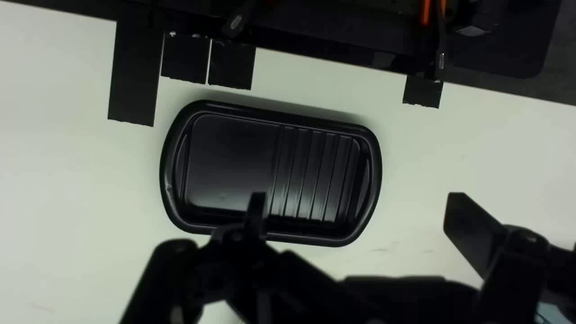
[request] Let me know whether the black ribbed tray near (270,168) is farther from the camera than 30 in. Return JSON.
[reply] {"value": false}
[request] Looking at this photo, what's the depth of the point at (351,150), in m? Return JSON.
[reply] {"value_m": 0.410}
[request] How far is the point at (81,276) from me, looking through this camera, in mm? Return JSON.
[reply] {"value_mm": 405}
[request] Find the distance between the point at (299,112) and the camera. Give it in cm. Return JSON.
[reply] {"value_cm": 39.9}
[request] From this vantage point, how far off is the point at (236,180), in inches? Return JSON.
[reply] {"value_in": 15.8}
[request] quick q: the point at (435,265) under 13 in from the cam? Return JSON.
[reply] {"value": false}
